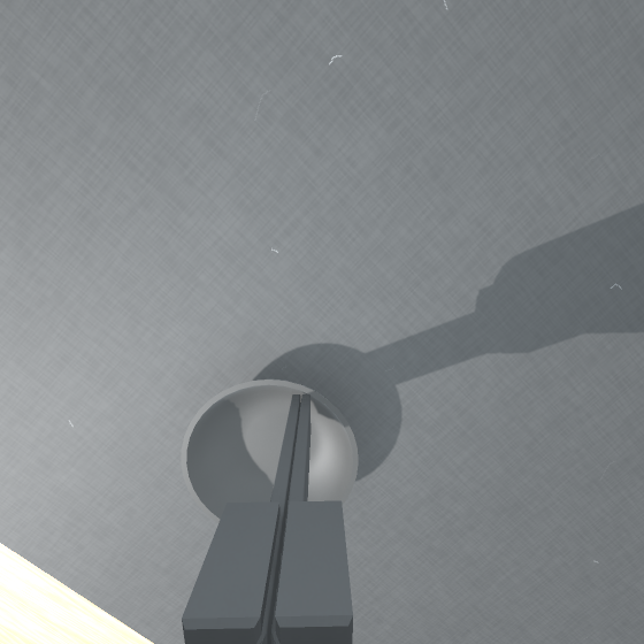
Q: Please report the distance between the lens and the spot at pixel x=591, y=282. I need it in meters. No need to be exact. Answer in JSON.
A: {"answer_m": 0.16}
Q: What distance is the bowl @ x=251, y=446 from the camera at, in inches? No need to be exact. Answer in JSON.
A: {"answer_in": 7}
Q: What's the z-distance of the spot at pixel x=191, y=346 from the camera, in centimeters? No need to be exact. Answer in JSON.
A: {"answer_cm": 16}
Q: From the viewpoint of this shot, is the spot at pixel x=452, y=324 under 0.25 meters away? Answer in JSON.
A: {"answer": true}
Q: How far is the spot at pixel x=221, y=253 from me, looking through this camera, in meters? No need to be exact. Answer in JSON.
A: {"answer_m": 0.16}
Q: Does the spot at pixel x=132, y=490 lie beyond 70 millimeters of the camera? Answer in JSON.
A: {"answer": true}
